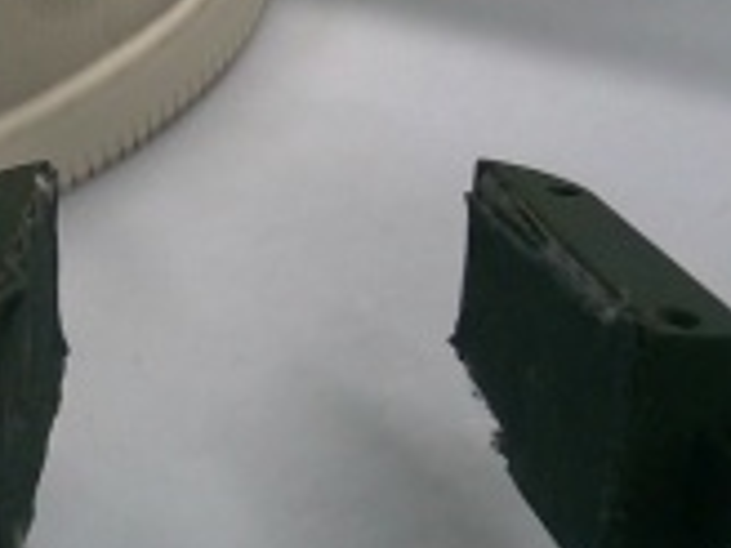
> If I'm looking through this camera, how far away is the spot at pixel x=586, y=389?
80 millimetres
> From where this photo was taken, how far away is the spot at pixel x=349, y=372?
137 millimetres
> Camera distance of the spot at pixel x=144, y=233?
150 millimetres
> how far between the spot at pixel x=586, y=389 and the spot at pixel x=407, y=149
85 millimetres
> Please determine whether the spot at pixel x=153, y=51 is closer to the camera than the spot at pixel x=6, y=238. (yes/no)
no
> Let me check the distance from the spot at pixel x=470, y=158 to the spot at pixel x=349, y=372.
43 millimetres
